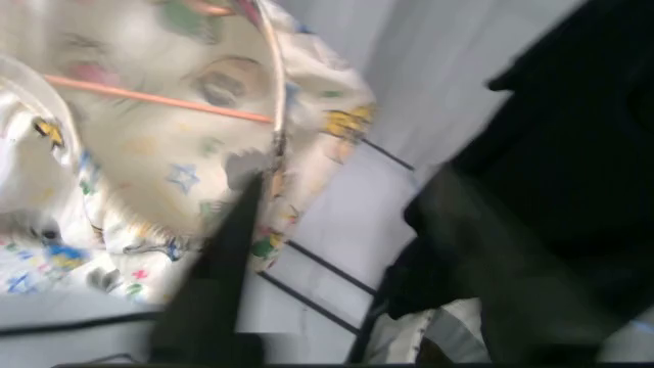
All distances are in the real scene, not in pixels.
Going straight from the point at [386, 255] to the point at [46, 337] covers 1027 millimetres.
Going straight from the point at [373, 293] to the point at [321, 323] covers 211 millimetres.
Going straight from the point at [403, 349] to the point at [299, 328] covers 452 millimetres.
The point at [373, 293] sits deeper in the scene than the point at [46, 337], by 314 millimetres.
The camera sees the point at [386, 255] at a depth of 1243 millimetres.
